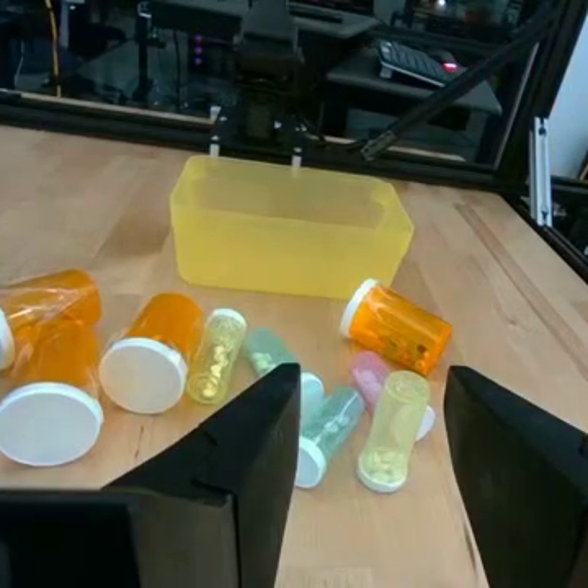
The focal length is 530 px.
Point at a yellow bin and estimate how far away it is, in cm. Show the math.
Pixel: (283, 229)
Endpoints: (172, 216), (408, 244)
Size in the image = √((408 - 172)² + (244 - 216)²) = 238 px
Real size ≈ 17.6 cm
Depth = focal length · real size / size in the image = 530 · 17.6 / 238 = 39.2 cm
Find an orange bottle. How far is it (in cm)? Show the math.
Pixel: (389, 325)
Endpoints: (350, 302), (440, 355)
Size in the image = √((440 - 350)² + (355 - 302)²) = 104 px
Real size ≈ 7.1 cm
Depth = focal length · real size / size in the image = 530 · 7.1 / 104 = 36.2 cm
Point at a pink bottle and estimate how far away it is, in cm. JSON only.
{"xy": [371, 369], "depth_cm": 34.7}
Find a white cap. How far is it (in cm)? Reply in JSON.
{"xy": [48, 418], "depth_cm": 23.8}
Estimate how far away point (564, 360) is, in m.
0.412
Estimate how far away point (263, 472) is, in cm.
7.1
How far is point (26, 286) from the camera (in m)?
0.304
